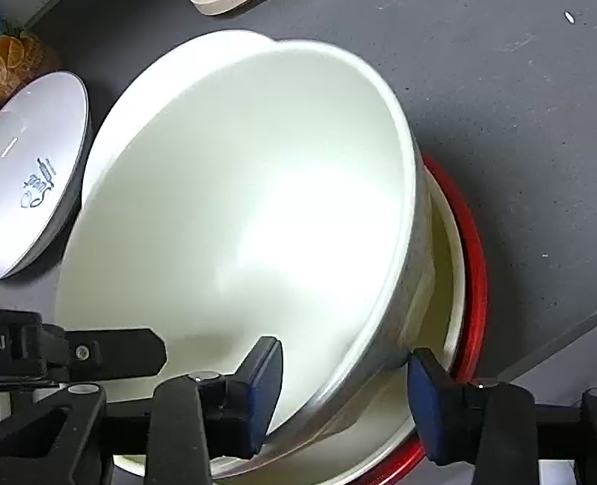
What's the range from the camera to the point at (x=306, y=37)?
36.2 cm
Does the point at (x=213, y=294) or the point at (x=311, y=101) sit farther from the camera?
the point at (x=213, y=294)
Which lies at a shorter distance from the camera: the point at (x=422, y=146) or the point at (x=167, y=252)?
the point at (x=167, y=252)
